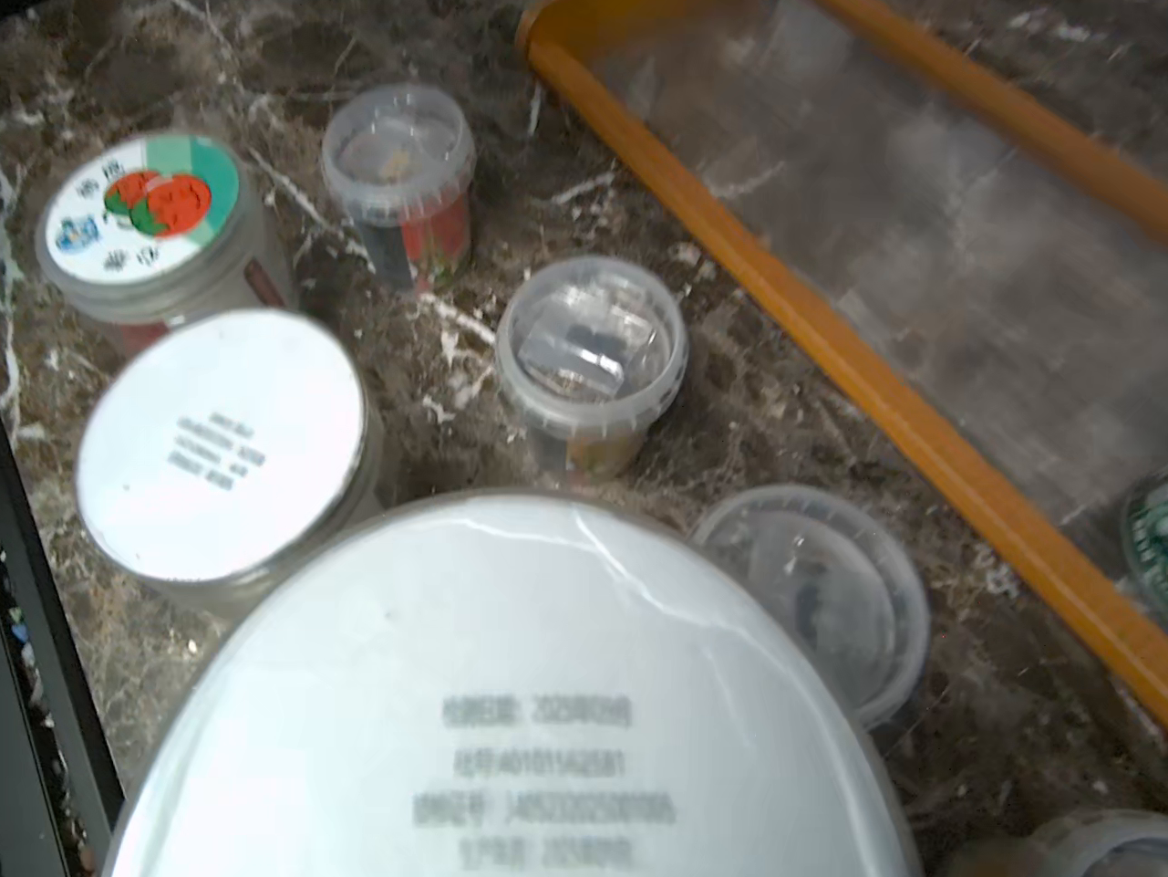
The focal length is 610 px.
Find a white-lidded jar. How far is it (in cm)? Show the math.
Pixel: (160, 248)
Endpoints: (44, 272), (263, 208)
Size in the image = √((263 − 44)² + (272 − 208)²) = 228 px
Physical size ≈ 8.3 cm
Depth = focal length × physical size ÷ size in the image = 610 × 8.3 ÷ 228 = 22.2 cm
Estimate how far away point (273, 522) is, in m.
0.16
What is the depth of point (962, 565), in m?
0.24
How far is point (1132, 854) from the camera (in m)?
0.15
